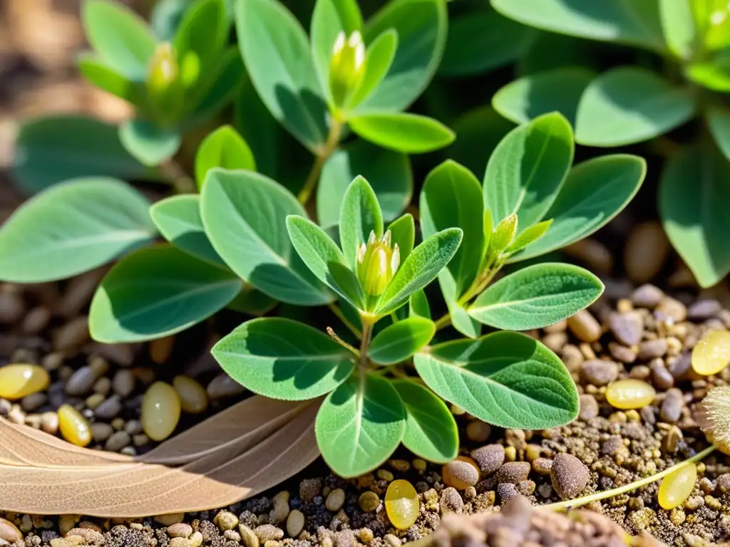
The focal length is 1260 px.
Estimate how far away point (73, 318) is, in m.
0.189
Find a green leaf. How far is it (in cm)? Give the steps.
Position in the image: (502, 380)
Opposite edges: (415, 358), (577, 400)
Size in the image = sqrt((577 - 415)^2 + (400 - 358)^2) = 167 px
True size: about 2.1 cm
Distance = focal length * true size / size in the image = 1260 * 2.1 / 167 = 15.8 cm
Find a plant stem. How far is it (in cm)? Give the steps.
Position in the image: (628, 486)
Opposite edges: (543, 507), (716, 447)
Size in the image = sqrt((716 - 543)^2 + (507 - 447)^2) = 183 px
True size: about 2.3 cm
Distance = focal length * true size / size in the image = 1260 * 2.3 / 183 = 15.8 cm
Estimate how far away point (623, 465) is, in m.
0.161
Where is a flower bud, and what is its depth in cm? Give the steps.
Position in the image: (346, 66)
Opposite edges: (339, 105), (355, 30)
Size in the image = sqrt((355 - 339)^2 + (105 - 30)^2) = 77 px
True size: about 1.1 cm
Distance = focal length * true size / size in the image = 1260 * 1.1 / 77 = 18.0 cm
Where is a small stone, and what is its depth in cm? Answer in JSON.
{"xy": [569, 476], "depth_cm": 15.7}
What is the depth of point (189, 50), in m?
0.191
